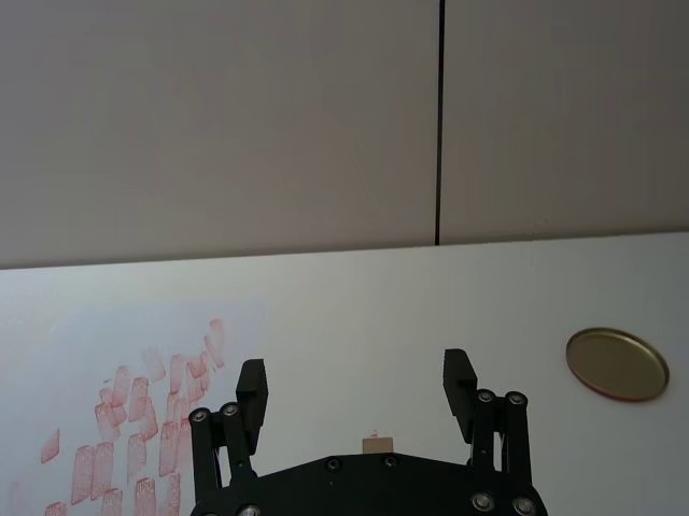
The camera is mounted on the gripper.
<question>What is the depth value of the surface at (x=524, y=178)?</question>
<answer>The depth is 0.388 metres.</answer>
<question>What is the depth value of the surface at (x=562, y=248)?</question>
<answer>The depth is 0.409 metres.</answer>
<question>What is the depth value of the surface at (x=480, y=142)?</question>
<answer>The depth is 0.369 metres.</answer>
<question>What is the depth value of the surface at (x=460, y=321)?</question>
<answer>The depth is 0.359 metres.</answer>
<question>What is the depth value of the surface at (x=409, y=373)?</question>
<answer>The depth is 0.327 metres.</answer>
